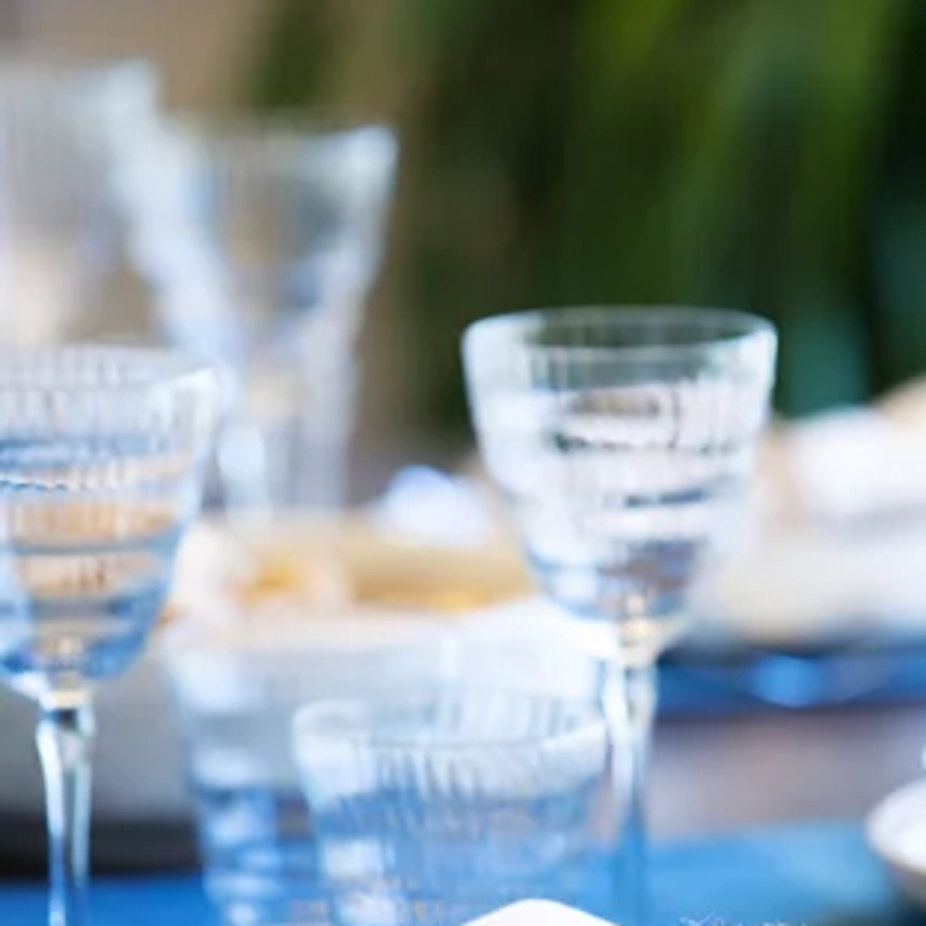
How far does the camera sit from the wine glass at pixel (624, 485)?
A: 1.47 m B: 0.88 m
A
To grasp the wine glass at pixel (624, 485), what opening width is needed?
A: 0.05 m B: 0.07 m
B
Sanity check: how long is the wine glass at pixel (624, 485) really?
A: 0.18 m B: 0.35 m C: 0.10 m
A
